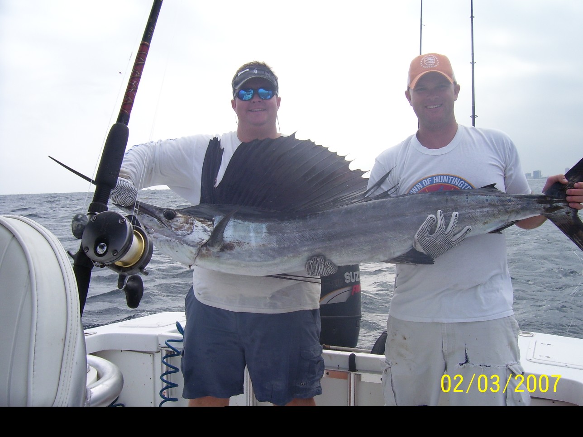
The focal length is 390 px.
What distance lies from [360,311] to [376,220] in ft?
3.52

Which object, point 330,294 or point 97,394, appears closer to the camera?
point 97,394

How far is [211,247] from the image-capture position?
1.81m

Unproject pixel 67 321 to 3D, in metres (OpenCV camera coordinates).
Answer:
(-0.59, 0.27, 1.03)

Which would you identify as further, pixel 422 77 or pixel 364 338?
pixel 364 338

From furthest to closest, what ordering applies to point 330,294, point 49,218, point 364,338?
point 49,218 > point 364,338 > point 330,294

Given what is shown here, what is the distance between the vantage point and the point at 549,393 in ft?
6.22

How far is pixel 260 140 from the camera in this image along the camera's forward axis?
79.5 inches

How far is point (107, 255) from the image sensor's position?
1.24 m

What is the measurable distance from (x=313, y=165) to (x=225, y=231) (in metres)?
0.57

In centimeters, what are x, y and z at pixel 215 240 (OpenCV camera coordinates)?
(-35, 10, 181)

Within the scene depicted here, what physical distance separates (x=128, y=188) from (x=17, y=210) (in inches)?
790

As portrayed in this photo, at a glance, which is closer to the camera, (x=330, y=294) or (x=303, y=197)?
(x=303, y=197)

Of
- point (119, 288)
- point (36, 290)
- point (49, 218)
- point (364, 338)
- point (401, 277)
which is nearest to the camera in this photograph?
point (36, 290)

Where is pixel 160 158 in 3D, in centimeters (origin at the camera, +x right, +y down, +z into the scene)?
(-68, -32, 205)

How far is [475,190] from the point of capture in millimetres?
1711

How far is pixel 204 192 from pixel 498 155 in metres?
1.40

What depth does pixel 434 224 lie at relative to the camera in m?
1.69

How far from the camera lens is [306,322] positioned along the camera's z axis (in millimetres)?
1895

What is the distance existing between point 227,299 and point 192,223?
40 centimetres

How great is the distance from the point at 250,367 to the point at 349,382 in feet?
2.11

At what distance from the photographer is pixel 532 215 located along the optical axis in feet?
5.65

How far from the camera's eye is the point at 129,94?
71.9 inches
